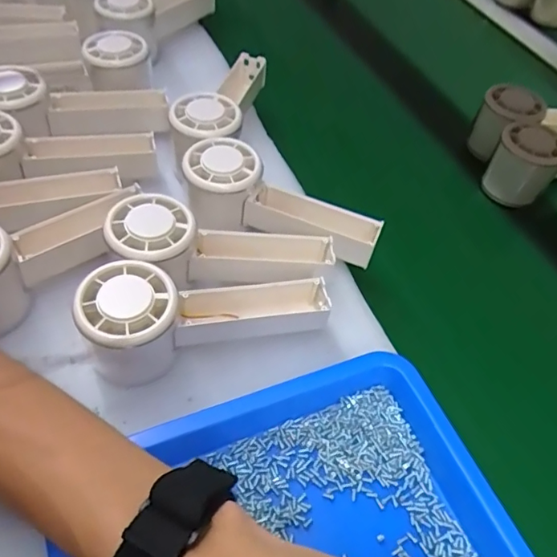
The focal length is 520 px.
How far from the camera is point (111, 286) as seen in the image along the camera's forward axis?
0.975 feet

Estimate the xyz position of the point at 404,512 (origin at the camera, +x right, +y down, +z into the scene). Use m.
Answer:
(0.071, 0.132, 0.290)

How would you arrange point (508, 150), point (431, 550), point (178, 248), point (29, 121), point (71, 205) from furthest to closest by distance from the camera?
1. point (508, 150)
2. point (29, 121)
3. point (71, 205)
4. point (178, 248)
5. point (431, 550)

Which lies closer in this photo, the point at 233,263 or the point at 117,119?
the point at 233,263

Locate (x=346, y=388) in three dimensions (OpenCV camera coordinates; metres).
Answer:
(0.042, 0.069, 0.323)

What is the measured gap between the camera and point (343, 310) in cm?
37.8

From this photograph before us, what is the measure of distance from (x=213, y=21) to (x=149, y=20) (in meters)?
0.09

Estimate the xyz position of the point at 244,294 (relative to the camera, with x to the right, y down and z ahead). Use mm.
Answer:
(-22, 10, 335)

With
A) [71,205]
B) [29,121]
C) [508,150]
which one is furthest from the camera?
[508,150]

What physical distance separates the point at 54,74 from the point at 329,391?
34.4 cm

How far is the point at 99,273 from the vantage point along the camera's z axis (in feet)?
0.99

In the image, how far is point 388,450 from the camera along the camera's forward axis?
0.31 meters

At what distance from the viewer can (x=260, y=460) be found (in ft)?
0.98

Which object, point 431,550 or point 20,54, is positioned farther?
point 20,54

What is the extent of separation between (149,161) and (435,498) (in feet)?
1.03

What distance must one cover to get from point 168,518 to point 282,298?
17.8 centimetres

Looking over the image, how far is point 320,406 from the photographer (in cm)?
32.1

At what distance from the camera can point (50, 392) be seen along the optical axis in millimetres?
252

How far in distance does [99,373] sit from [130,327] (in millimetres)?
57

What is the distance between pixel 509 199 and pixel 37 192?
0.40 meters

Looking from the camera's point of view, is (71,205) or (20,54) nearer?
(71,205)

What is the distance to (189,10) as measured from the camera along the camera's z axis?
56.2cm

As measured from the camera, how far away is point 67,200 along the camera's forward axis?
36.0 cm
